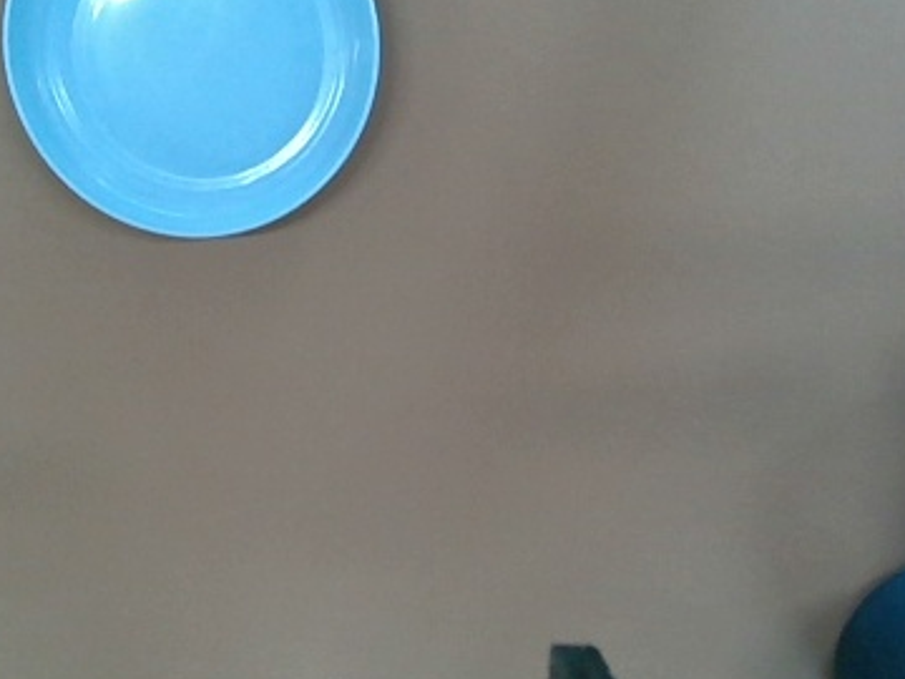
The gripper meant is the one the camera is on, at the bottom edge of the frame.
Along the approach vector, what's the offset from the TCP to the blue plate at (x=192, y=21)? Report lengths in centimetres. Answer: About 38 cm
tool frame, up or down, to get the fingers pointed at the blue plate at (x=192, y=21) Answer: Up
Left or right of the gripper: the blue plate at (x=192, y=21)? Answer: Left
